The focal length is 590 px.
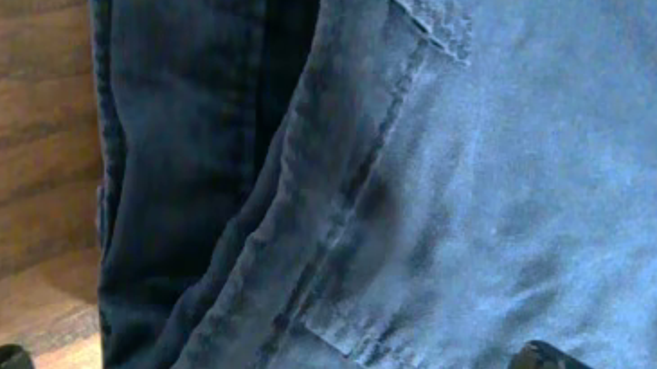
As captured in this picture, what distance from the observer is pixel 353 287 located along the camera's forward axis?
0.110m

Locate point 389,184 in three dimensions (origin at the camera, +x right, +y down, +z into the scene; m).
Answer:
(0.011, 0.000, 0.112)

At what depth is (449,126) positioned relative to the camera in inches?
4.69

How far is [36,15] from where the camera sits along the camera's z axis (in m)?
0.100

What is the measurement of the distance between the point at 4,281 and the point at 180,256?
3.3cm

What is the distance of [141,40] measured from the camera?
10.1 centimetres

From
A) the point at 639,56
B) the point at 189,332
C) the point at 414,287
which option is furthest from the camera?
the point at 639,56

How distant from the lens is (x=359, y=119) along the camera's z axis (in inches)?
4.12

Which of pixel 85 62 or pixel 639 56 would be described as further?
pixel 639 56

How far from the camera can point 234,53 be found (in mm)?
107

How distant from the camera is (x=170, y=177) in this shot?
10.3 centimetres

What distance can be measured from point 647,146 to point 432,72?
6.4 centimetres

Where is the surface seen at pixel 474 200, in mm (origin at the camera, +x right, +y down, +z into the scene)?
(30, 3, 125)

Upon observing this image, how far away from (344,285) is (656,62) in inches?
3.75

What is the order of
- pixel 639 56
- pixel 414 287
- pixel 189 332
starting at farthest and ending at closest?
pixel 639 56
pixel 414 287
pixel 189 332

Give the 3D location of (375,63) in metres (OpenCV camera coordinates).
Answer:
(0.008, -0.022, 0.105)

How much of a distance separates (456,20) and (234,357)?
0.252 ft

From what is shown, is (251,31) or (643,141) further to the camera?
(643,141)

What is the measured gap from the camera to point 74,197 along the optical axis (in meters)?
0.106

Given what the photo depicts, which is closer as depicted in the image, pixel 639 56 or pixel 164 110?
pixel 164 110

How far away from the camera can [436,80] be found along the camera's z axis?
0.381ft

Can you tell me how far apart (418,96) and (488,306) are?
0.159ft

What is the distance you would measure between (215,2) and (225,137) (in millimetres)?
25
